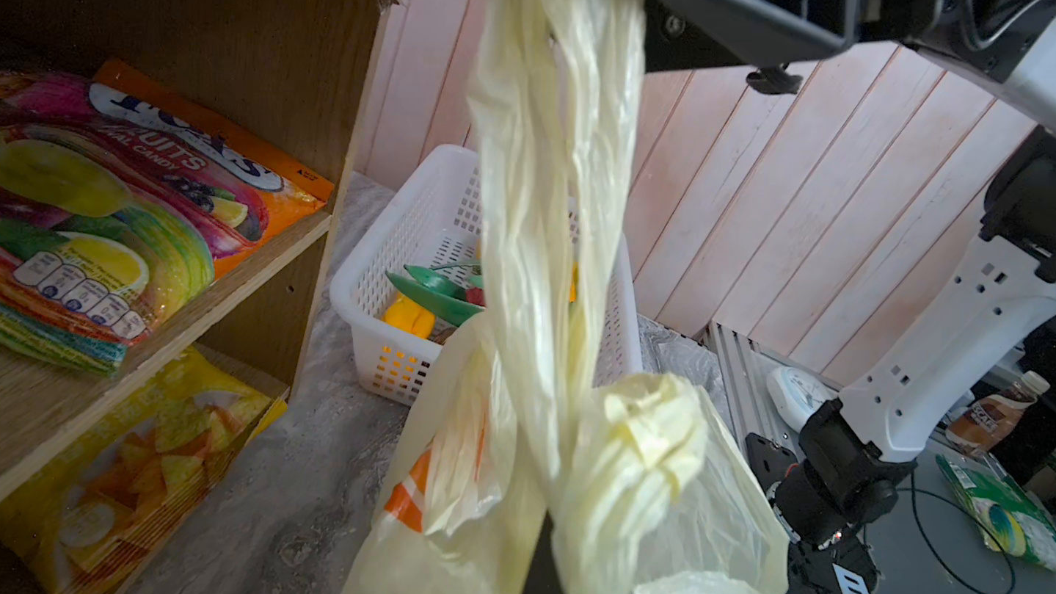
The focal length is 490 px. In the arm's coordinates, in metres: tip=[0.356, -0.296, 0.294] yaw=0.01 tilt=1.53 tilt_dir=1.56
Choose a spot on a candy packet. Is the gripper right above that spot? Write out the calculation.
Candy packet: at (75, 213)
Going straight down, the gripper lands: below the picture
Error right in the picture ~ -0.179 m
Error up in the picture ~ 0.118 m
Picture right, in the arm's axes = (cos(yaw), sin(yaw)) = (cos(0.01), sin(0.01)) = (1.000, 0.010)
Picture up, in the arm's axes = (-sin(yaw), cos(yaw)) = (-0.010, 1.000)
Move = error right * picture right + error up * picture up = -0.179 * (1.000, 0.010) + 0.118 * (-0.010, 1.000) = (-0.180, 0.116) m
Target = tip + move = (0.356, -0.296) + (-0.180, 0.116) = (0.176, -0.180) m
Length of the move = sqrt((-0.180)**2 + 0.116**2) = 0.214 m
Lined up (within 0.02 m)? 0.214 >= 0.02, so no
